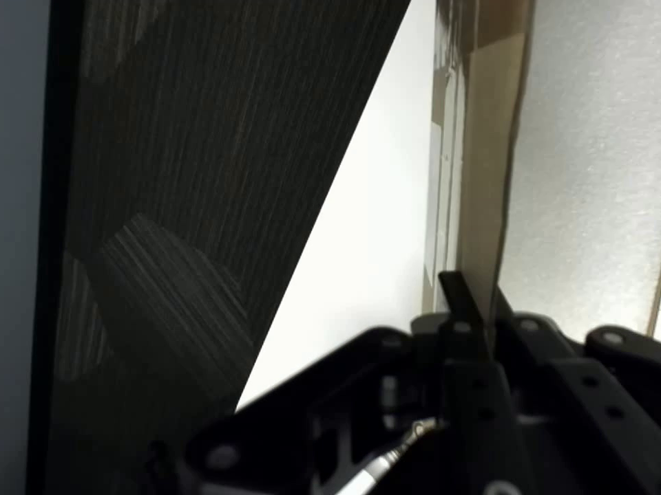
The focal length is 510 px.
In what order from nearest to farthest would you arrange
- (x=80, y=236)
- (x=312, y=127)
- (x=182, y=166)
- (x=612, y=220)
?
(x=612, y=220) < (x=312, y=127) < (x=182, y=166) < (x=80, y=236)

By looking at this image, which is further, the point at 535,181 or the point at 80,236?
the point at 80,236

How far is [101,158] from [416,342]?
5.228 ft

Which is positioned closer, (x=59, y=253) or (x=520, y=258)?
(x=520, y=258)

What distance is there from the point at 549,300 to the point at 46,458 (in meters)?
2.761

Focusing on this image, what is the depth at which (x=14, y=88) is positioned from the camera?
1301mm

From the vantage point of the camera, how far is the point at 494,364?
4.01 inches

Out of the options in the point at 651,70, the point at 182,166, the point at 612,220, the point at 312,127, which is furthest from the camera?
the point at 182,166

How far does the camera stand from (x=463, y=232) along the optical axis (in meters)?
0.161

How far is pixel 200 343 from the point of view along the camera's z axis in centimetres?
168.7

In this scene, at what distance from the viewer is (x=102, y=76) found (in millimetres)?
1413

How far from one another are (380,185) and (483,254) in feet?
0.707

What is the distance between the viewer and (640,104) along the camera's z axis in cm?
26.7

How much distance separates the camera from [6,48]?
1232mm

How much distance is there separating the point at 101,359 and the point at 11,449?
22.78 inches

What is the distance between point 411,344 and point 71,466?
274.4cm

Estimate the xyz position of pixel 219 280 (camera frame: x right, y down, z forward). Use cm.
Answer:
(-32.9, 9.8, 154.5)

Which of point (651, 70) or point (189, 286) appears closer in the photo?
point (651, 70)

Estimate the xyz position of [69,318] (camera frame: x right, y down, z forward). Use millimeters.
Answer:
(-943, 260, 1928)

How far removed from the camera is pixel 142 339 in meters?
1.802

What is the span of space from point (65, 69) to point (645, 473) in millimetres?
1591

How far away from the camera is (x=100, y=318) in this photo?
185.3 centimetres

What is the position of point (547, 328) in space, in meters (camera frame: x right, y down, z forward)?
(0.055, 0.021, 0.124)
